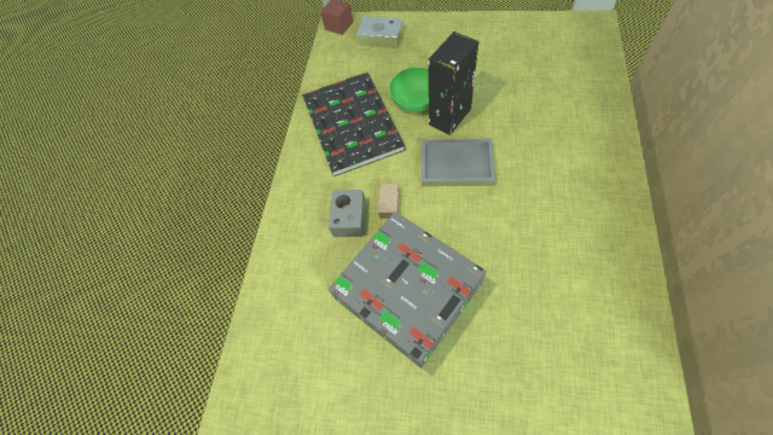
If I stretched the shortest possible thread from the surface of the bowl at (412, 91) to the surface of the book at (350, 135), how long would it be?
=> 1.7 centimetres
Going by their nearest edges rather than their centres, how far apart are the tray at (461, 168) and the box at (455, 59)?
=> 2.1 centimetres
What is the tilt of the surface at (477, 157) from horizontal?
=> 0°
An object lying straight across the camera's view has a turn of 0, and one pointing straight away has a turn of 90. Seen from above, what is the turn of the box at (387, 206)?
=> 88°
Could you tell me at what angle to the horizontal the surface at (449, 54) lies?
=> 0°
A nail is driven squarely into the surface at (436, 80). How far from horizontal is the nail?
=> 0°
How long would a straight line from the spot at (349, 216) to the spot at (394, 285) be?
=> 14.2 centimetres
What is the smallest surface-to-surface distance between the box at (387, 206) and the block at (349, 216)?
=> 2.5 centimetres
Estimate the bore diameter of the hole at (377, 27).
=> 2.7 centimetres
